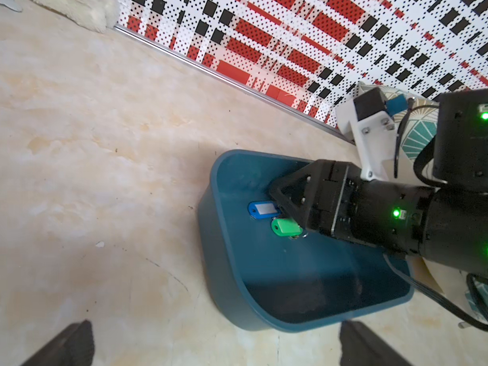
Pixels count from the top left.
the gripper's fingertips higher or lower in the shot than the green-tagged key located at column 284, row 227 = lower
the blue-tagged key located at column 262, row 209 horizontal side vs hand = right
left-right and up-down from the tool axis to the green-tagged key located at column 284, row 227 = 8.8 cm right / 10.5 cm down
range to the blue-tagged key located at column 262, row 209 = 32.9 cm
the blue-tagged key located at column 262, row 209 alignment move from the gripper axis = 6.0 cm right / 8.7 cm down
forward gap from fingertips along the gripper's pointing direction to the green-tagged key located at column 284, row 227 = 21.0 cm
